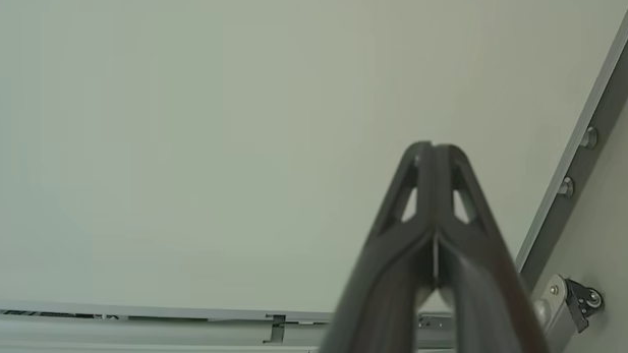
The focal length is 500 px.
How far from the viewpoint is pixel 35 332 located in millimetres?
837

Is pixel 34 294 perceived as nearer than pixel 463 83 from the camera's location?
No

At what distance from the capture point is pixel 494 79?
64.9cm

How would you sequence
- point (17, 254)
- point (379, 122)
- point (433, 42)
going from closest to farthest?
point (433, 42) → point (379, 122) → point (17, 254)

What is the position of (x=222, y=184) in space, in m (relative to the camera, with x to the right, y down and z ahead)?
(-0.128, 0.010, 0.769)

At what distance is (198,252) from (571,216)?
2.049ft

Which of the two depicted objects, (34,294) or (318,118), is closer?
(318,118)

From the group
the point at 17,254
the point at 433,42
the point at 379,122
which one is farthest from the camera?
the point at 17,254

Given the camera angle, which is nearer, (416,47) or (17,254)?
(416,47)

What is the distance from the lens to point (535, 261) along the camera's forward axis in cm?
92.8

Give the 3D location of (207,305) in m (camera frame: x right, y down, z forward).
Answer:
(-0.172, 0.215, 0.922)

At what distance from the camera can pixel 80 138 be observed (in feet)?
2.368

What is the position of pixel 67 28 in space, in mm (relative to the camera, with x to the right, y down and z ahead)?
(-285, -175, 630)

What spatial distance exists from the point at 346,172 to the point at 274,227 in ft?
0.497

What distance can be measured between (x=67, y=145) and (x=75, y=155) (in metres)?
0.016

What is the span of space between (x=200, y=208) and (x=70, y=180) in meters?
0.172

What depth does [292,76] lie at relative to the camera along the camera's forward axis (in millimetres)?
662

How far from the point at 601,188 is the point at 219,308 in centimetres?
67.0

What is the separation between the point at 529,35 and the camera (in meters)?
0.607

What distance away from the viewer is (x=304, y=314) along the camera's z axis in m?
0.941

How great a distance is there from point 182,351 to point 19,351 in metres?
0.218

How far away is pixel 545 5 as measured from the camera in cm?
58.1

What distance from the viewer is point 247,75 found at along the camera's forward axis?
66.2cm
